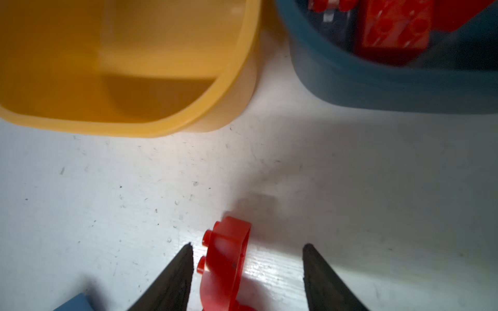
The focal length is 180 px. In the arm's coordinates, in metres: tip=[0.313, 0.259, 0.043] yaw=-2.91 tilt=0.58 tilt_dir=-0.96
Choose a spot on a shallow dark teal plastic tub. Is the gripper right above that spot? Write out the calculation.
Shallow dark teal plastic tub: at (391, 89)
Going straight down, the gripper lands at: (257, 230)
Gap right in the image: about 0.057 m
Gap up in the image: about 0.067 m
Image right, in the arm's axes = (cos(yaw), sin(yaw)) = (cos(-2.91), sin(-2.91)) = (-0.973, -0.230)
Image up, in the arm's axes = (-sin(yaw), cos(yaw)) = (0.230, -0.973)
Move = gap right * image right + gap up * image up = 0.057 * (-0.973, -0.230) + 0.067 * (0.230, -0.973) = (-0.040, -0.078) m
Goal = tip + move = (0.313, 0.259) + (-0.040, -0.078) = (0.273, 0.181) m
Distance to move = sqrt((-0.040)^2 + (-0.078)^2) = 0.088 m
Lined up (within 0.02 m)? 0.088 >= 0.02, so no
